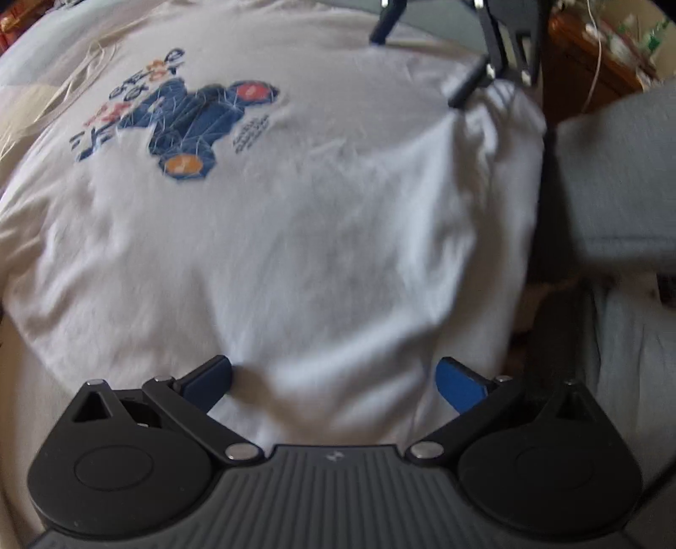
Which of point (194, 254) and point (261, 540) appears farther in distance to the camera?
point (194, 254)

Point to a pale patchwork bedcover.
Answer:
(21, 93)

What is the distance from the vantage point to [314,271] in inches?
6.09

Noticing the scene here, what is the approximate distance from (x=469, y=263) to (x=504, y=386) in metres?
0.09

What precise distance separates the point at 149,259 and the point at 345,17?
0.970 ft

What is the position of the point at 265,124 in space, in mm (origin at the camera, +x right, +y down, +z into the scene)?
(-46, -103, 184)

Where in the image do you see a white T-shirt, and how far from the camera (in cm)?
(295,220), 16.3 cm

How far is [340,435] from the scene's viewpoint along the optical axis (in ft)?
0.43

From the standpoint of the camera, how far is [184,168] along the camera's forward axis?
0.560 ft

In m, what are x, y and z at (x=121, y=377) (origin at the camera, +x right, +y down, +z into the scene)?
(-0.111, 0.050, 0.130)

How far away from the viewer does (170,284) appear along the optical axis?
0.15m

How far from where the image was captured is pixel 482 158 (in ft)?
0.61

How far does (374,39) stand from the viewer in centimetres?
22.6

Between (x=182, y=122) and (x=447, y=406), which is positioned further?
(x=182, y=122)

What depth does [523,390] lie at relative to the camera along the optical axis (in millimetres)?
83

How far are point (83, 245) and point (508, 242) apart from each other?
10.49 inches

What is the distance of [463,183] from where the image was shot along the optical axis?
0.18 meters

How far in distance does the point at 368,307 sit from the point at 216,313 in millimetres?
74
